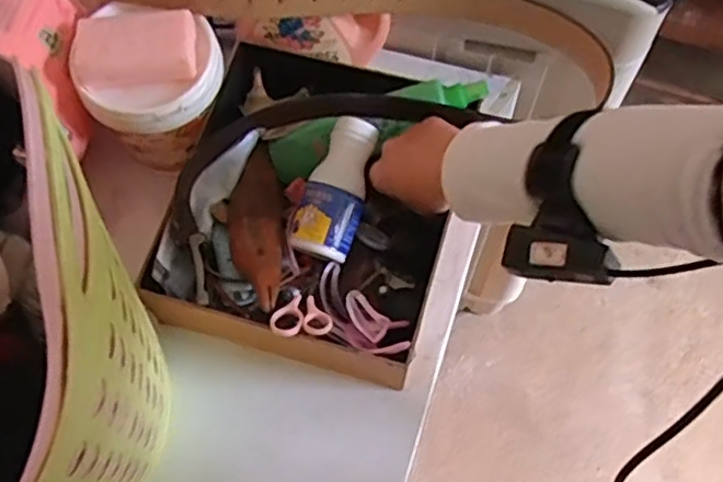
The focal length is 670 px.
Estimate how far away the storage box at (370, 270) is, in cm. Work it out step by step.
Edge pixels: (437, 63), (318, 368)
Physical size ≈ 30.7 cm
Apparent size = √((437 - 318)² + (368 - 63)²) = 327 px
Depth = focal length × physical size / apparent size = 670 × 30.7 / 327 = 62.9 cm
